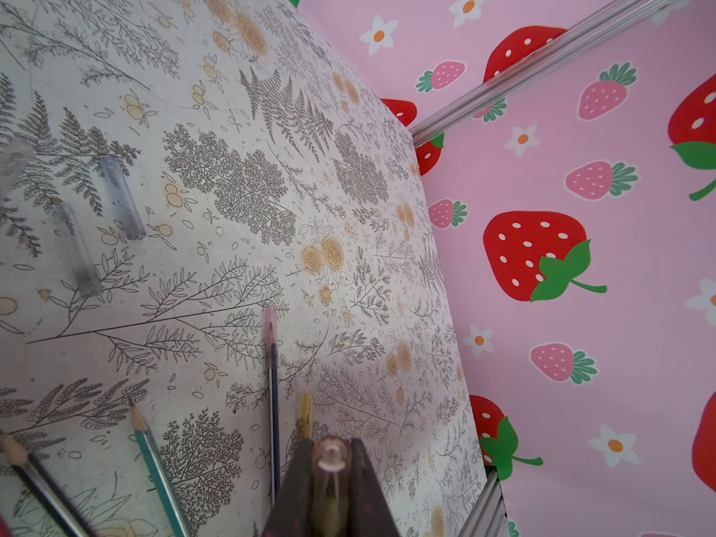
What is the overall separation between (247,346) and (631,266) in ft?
2.019

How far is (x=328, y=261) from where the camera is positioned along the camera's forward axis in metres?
0.328

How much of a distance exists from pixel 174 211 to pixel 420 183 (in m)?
0.555

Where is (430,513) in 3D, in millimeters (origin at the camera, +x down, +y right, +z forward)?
(284, 88, 370)

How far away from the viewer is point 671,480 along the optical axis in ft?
1.580

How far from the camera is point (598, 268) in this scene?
55.4 cm

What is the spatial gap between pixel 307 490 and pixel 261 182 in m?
0.252

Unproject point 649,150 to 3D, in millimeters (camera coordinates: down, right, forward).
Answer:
(-179, 468, 538)

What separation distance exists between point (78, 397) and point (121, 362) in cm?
2.2

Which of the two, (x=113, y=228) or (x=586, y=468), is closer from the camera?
(x=113, y=228)

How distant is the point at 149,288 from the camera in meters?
0.171

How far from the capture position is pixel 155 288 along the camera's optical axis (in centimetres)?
17.4

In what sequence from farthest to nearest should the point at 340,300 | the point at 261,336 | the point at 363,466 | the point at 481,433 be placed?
the point at 481,433 > the point at 340,300 > the point at 261,336 > the point at 363,466

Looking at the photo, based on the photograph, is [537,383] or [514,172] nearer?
[537,383]

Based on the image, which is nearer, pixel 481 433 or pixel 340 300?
pixel 340 300

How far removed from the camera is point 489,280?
64.4 centimetres

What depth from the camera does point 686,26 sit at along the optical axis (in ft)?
1.748

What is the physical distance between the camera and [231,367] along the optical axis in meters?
0.202

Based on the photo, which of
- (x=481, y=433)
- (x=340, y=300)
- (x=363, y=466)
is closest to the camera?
(x=363, y=466)

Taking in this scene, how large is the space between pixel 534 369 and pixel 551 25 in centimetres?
58.2

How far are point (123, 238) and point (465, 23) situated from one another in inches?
23.92

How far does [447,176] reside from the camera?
719 mm

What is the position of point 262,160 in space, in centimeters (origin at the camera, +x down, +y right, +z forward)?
(-9.6, -9.2, 28.3)
